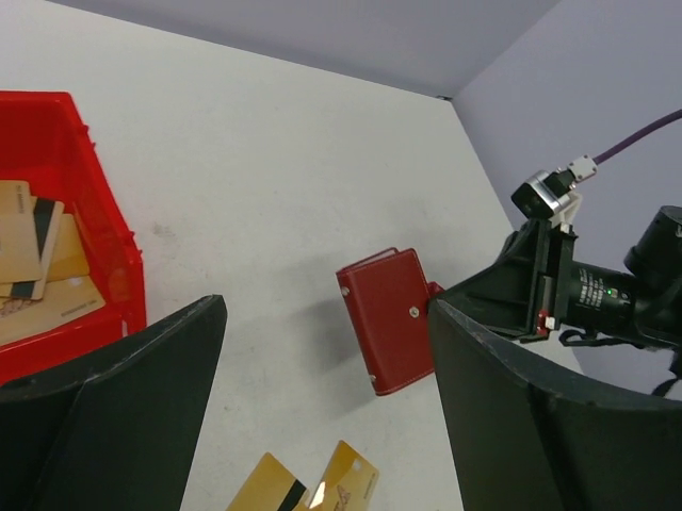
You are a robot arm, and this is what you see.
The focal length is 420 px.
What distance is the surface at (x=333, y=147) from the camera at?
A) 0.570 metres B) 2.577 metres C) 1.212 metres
A)
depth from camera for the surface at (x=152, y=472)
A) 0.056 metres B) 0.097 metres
B)
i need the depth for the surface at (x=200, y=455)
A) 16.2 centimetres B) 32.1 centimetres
B)
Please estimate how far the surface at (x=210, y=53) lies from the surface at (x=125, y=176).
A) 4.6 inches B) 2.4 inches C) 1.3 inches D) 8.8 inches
D)
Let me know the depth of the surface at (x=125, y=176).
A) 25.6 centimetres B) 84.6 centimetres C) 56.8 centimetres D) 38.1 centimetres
D)
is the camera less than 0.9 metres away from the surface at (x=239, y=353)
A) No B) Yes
B)
